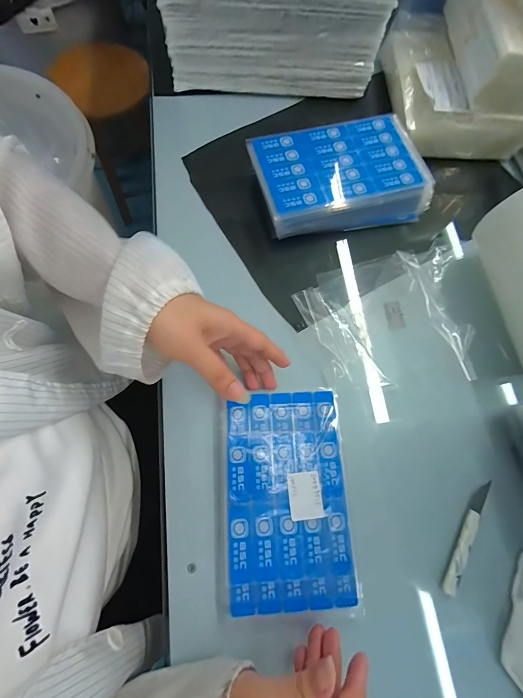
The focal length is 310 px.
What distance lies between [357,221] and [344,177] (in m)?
0.052

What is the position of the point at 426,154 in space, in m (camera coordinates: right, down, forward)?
(0.224, -0.264, 0.423)

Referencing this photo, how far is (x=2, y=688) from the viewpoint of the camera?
0.581ft

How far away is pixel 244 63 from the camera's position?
1.350ft

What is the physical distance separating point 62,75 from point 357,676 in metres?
1.330

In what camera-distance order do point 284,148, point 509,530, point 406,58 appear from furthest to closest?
point 406,58
point 284,148
point 509,530

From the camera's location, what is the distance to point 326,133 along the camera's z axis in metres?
0.385

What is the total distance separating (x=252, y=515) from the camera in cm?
28.3

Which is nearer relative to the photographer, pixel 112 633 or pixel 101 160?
pixel 112 633

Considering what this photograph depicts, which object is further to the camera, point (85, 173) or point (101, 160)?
point (101, 160)

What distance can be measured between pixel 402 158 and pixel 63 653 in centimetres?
56.3

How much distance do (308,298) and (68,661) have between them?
13.83 inches

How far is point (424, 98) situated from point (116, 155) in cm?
124.3

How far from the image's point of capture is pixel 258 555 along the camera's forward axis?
27.3 cm

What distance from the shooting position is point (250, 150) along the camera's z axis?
1.222 ft

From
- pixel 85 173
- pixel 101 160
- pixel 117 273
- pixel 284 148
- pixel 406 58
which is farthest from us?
pixel 101 160

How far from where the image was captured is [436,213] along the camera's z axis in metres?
0.529

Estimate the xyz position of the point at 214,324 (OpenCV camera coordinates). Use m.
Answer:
(-0.037, -0.019, 0.240)

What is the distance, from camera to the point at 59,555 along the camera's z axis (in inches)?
8.84

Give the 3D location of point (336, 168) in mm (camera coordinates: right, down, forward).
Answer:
(89, -215, 372)

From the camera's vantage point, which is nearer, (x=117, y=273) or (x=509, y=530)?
(x=117, y=273)

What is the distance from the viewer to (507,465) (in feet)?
1.088

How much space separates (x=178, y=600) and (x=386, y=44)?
738 mm
